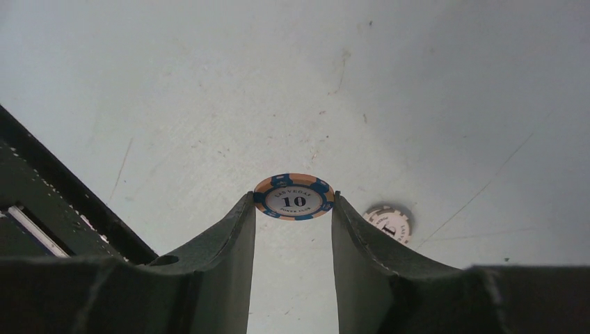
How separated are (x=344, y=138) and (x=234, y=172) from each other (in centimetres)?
10.5

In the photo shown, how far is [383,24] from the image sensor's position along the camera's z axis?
24.5 cm

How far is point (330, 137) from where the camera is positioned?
0.267 metres

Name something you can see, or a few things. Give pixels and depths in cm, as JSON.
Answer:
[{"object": "white round chip", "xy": [388, 223], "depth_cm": 26.7}, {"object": "blue-and-orange round poker chip", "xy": [293, 197], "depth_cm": 14.2}, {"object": "pale desk", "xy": [417, 83], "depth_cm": 25.1}]

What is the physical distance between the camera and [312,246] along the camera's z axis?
0.289m

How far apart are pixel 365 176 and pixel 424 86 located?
0.091m

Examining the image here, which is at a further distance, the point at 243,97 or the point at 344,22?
the point at 243,97

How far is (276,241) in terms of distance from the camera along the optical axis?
29.1 centimetres

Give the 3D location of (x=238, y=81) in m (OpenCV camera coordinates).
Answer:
(-0.052, -0.076, 0.265)

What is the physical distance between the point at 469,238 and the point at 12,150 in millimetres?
451

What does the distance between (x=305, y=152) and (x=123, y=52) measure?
0.188 meters

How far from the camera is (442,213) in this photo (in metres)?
0.270

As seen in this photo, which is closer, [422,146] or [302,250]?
[422,146]

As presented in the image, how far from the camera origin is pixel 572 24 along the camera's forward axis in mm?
232

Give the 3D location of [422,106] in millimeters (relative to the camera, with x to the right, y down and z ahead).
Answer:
(106, -51, 254)

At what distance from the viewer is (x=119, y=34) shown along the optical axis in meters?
0.267

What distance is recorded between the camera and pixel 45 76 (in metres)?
0.281
